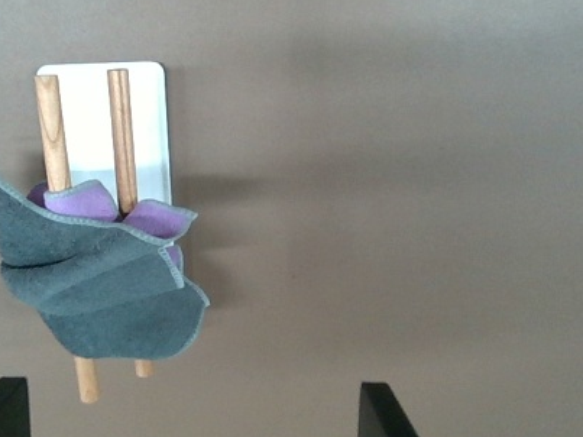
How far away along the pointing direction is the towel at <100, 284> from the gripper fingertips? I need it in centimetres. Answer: 21.3 centimetres
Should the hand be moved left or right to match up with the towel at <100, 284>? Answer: left
